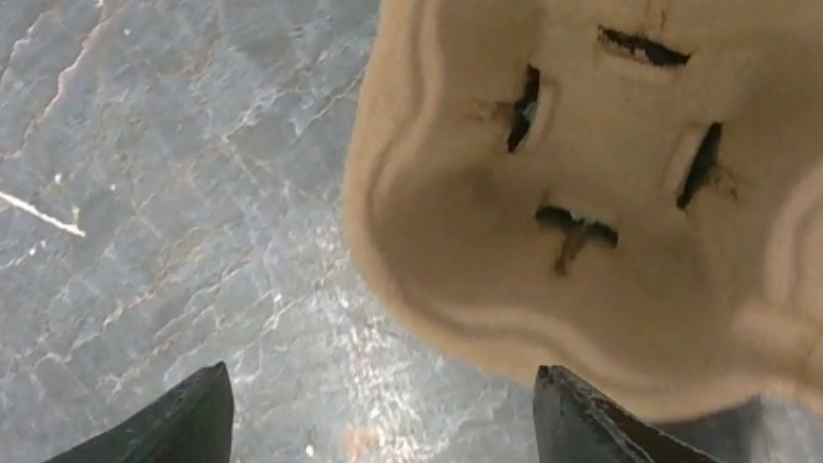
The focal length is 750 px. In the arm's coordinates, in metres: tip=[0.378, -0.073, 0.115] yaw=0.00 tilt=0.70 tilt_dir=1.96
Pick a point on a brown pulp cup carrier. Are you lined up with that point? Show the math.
Brown pulp cup carrier: at (714, 199)
Where the gripper would land if lowered straight down: (416, 344)
Error right in the image ~ 0.063 m
Error up in the image ~ 0.033 m
Image right, in the arm's axes = (cos(yaw), sin(yaw)) = (cos(0.00), sin(0.00)) = (1.000, 0.000)
Image up, in the arm's axes = (-sin(yaw), cos(yaw)) = (0.000, 1.000)
Move = error right * image right + error up * image up = 0.063 * (1.000, 0.000) + 0.033 * (0.000, 1.000) = (0.063, 0.033) m
Goal = tip + move = (0.378, -0.073) + (0.063, 0.033) = (0.441, -0.040) m
Length of the move = sqrt(0.063**2 + 0.033**2) = 0.071 m
Lined up (within 0.02 m)? 0.071 >= 0.02, so no
